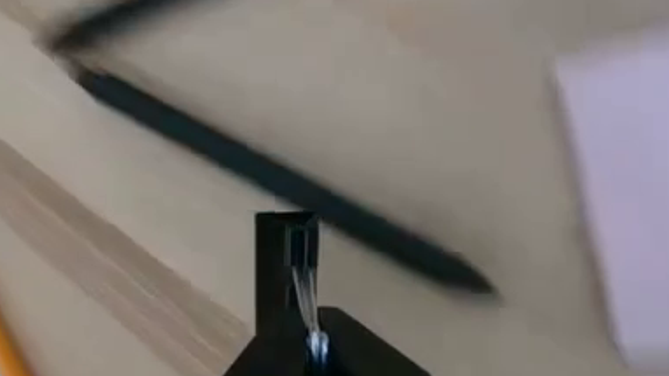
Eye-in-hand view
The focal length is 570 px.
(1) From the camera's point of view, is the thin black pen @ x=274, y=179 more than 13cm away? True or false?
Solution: true
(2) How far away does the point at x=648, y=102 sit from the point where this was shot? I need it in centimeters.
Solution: approximately 15.4cm
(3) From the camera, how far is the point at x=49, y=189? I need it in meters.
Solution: approximately 0.181m
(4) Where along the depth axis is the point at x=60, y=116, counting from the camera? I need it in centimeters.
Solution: approximately 18.3cm
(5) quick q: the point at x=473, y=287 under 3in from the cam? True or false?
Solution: false
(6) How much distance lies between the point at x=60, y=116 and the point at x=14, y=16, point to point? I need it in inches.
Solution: approximately 1.6in
